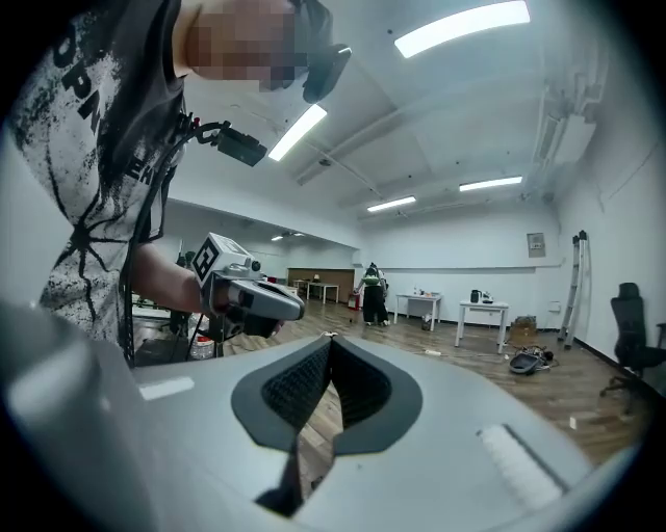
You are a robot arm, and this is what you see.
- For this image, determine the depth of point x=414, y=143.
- 234.3 centimeters, roughly.
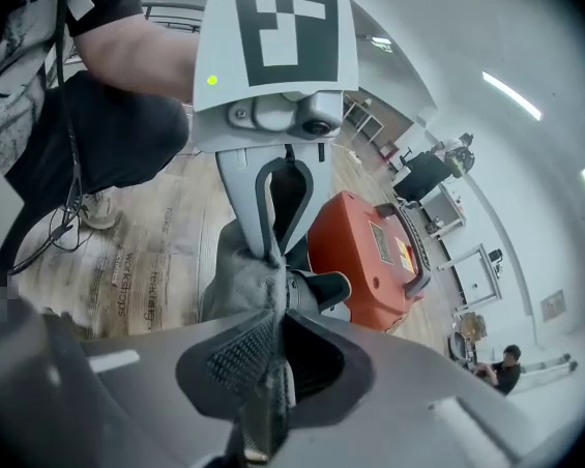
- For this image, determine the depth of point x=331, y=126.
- 9.5 centimeters, roughly.
